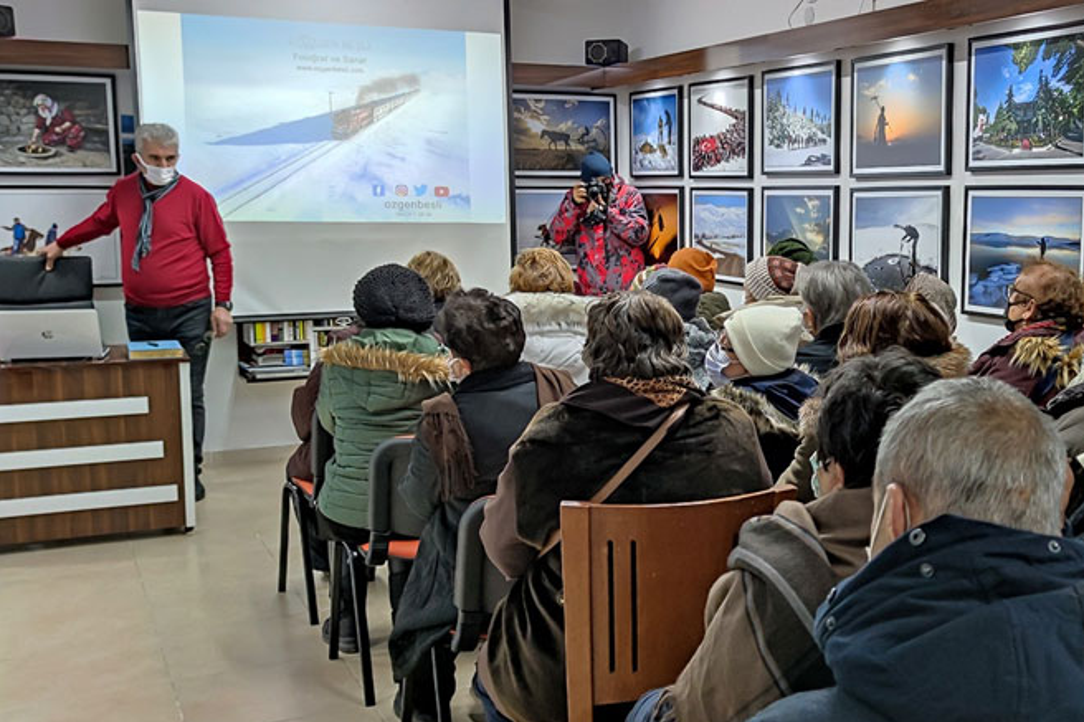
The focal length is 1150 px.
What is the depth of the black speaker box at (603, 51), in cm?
825.0
